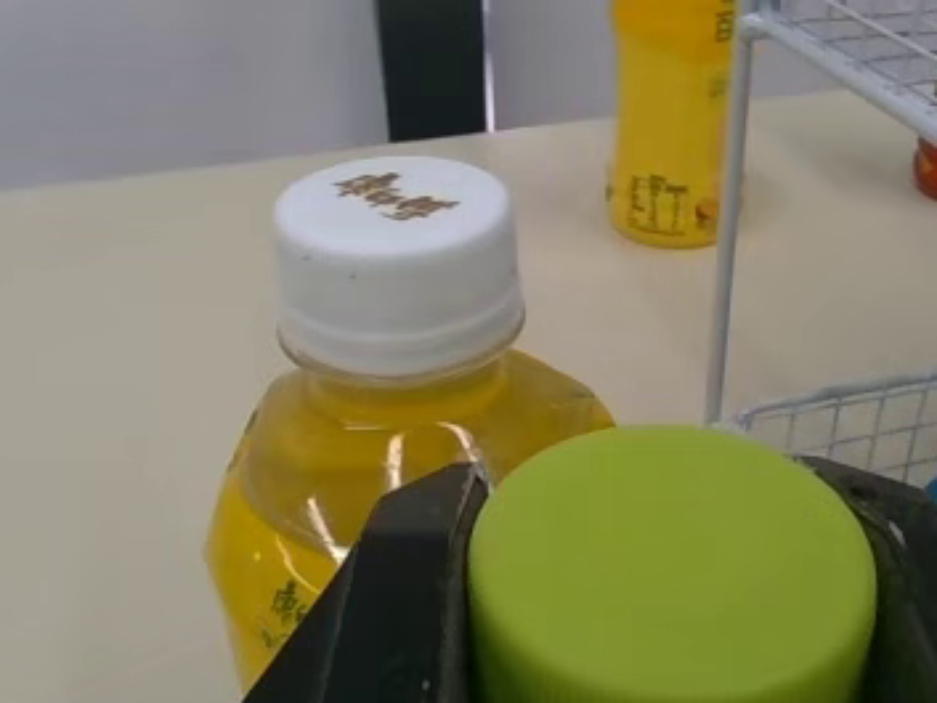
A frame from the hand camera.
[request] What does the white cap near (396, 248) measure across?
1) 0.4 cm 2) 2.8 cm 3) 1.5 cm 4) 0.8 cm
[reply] 2) 2.8 cm
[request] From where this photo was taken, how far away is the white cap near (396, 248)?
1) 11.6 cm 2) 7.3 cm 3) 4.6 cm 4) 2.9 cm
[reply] 1) 11.6 cm
